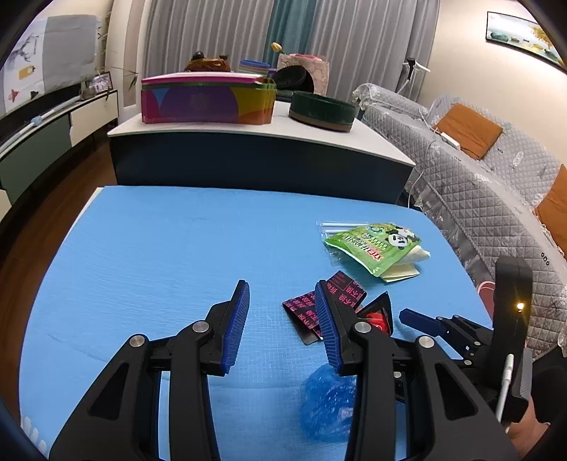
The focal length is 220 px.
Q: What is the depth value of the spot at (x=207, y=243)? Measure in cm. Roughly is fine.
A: approx. 26 centimetres
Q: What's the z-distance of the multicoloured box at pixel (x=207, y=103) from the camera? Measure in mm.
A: approx. 295 millimetres
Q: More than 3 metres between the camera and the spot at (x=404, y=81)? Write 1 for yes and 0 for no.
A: 0
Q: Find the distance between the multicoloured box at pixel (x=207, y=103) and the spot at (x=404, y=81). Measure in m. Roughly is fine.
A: approx. 2.33 metres
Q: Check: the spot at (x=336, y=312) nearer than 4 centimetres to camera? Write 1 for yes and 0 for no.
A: 0
